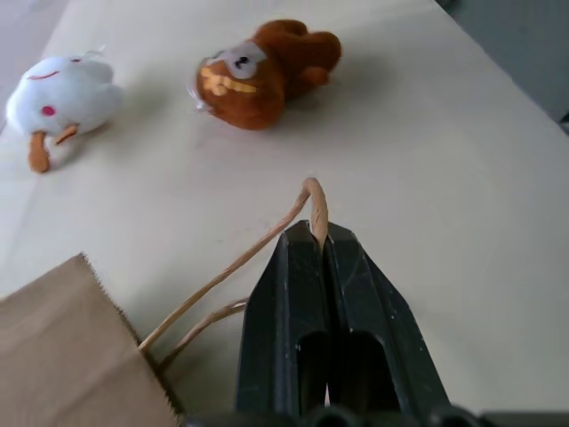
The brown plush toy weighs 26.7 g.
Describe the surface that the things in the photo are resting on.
A smooth, off-white tabletop
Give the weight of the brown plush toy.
26.7 g
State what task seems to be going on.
The gripper seems to be handling a brown paper bag by its handle.
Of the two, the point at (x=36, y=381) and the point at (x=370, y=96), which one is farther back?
That's the point at (x=370, y=96).
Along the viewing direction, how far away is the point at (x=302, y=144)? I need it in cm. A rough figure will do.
About 22 cm.
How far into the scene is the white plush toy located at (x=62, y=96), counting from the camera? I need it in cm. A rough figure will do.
That's 24 cm.
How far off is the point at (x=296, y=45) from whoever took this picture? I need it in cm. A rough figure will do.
That's 22 cm.
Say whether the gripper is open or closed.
Closed, on a twisted cord
